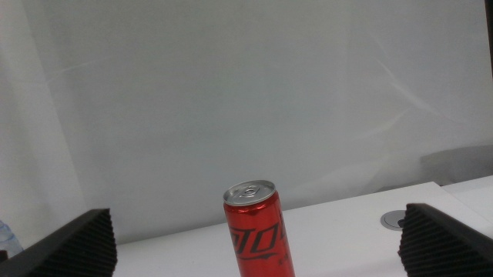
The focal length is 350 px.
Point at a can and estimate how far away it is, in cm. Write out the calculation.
Position in the image: (258, 230)
Edges: (231, 237), (284, 226)
Apparent size = sqrt((284 - 231)**2 + (237 - 226)**2) = 54 px
True size ~ 4.9 cm
Depth = focal length * true size / apparent size = 350 * 4.9 / 54 = 31.8 cm
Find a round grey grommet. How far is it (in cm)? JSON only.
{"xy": [397, 219], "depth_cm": 49.8}
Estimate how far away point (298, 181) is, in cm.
61.4
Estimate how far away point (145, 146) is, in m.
0.577
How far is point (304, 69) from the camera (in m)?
0.562
